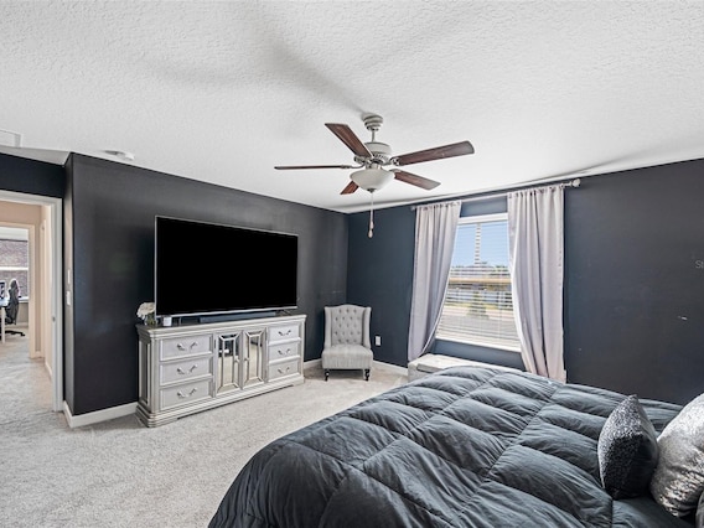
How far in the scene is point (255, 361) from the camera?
401 cm

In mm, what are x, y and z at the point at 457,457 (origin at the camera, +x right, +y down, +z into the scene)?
(431, 792, 1446)

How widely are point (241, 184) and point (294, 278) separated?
133 centimetres

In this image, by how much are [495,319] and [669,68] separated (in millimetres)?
3053

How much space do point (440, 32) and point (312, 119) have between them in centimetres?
105

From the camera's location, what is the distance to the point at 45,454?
259 cm

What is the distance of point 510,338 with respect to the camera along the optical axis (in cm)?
419

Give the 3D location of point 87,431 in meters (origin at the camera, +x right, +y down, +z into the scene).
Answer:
(-2.28, 1.45, 2.97)

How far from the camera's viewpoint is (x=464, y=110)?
2.19 m

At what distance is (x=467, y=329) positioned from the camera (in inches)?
178

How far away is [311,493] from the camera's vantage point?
1.27 metres

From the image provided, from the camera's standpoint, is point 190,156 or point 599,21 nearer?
point 599,21

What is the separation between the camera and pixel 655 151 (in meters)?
2.89

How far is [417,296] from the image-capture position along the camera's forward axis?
188 inches

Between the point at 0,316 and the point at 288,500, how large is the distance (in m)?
7.99

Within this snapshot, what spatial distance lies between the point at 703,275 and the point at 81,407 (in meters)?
5.50

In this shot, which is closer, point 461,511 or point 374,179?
point 461,511

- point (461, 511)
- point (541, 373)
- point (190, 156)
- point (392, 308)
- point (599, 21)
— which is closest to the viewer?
point (461, 511)

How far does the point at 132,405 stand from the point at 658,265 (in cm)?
509

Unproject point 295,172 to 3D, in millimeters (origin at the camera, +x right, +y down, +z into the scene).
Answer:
(-574, -921, 3535)

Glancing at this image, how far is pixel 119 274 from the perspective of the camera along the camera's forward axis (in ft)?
11.0

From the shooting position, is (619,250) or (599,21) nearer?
(599,21)

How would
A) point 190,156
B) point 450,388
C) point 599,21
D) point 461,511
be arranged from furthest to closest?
point 190,156
point 450,388
point 599,21
point 461,511
